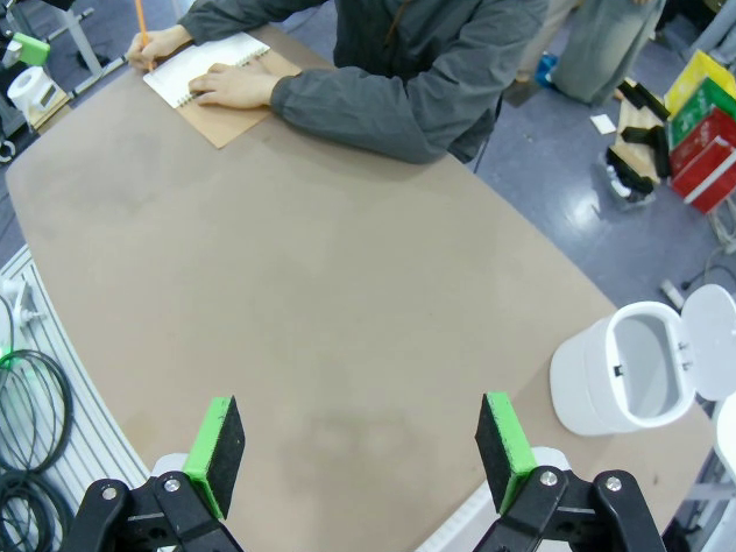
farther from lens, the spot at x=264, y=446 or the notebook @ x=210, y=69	The notebook @ x=210, y=69.
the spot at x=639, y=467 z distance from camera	44.5 cm.
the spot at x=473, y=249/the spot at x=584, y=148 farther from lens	The spot at x=584, y=148.
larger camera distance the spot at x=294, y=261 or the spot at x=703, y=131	The spot at x=703, y=131.
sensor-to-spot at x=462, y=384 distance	48.4 cm.
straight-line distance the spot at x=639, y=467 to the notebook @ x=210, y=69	89.5 cm.
